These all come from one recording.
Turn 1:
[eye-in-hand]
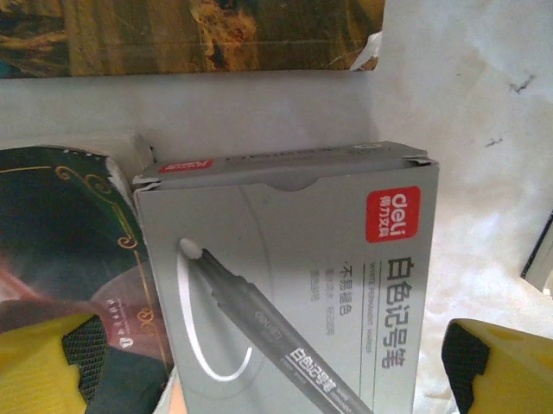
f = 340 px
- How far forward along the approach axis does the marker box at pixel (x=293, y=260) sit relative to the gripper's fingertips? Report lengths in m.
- 0.013 m
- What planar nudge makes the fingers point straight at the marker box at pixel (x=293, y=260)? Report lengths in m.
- 0.006 m right, 0.016 m up
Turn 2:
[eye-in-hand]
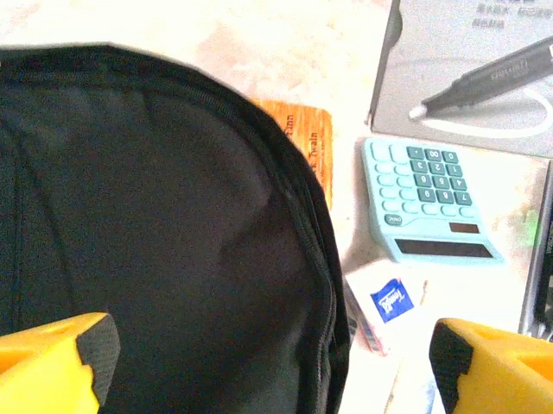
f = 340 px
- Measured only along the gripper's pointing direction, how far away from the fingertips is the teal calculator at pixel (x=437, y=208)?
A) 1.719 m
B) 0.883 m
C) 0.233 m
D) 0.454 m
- C)
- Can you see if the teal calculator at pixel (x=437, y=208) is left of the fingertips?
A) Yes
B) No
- B)
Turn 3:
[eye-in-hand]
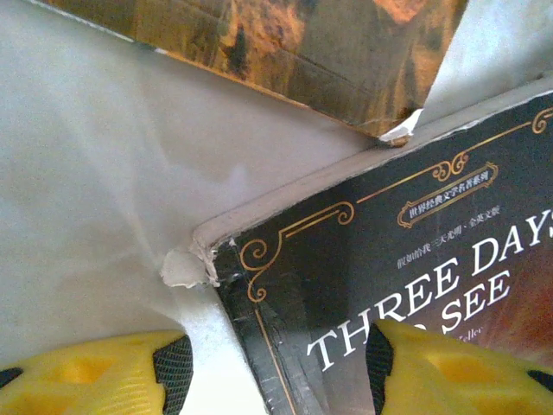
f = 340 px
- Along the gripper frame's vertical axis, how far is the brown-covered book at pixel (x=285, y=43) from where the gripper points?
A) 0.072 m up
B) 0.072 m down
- A)
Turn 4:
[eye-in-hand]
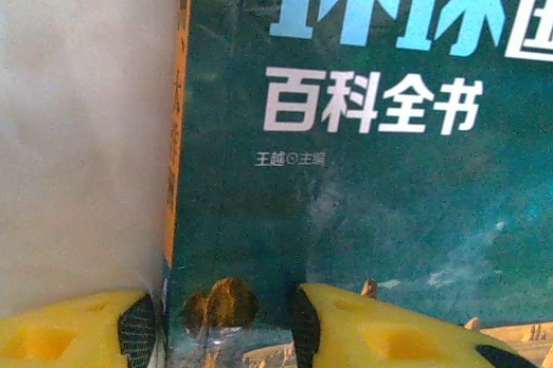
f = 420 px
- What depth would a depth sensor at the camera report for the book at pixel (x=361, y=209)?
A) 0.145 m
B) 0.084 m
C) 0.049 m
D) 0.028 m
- B)
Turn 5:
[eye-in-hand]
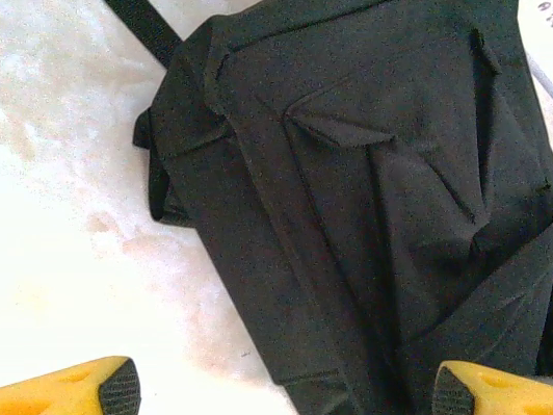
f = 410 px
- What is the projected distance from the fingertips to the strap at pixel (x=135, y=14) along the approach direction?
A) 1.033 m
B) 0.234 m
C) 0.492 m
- B)
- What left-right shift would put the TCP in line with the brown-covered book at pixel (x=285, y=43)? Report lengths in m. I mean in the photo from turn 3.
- 0.002 m right
